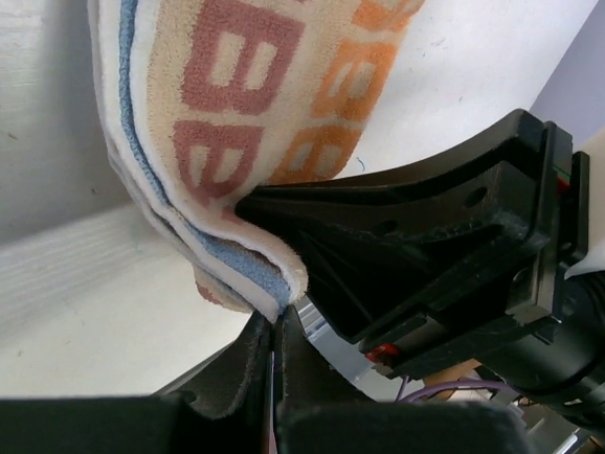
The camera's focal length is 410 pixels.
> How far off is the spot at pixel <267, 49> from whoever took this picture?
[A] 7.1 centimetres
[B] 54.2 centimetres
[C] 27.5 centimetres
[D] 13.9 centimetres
D
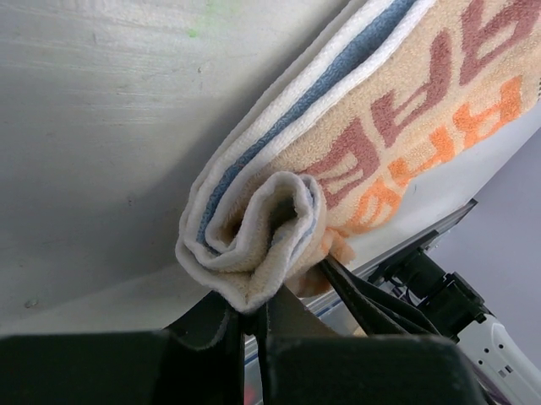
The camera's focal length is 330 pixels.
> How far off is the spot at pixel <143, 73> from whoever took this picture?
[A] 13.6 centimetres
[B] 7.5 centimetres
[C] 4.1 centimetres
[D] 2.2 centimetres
B
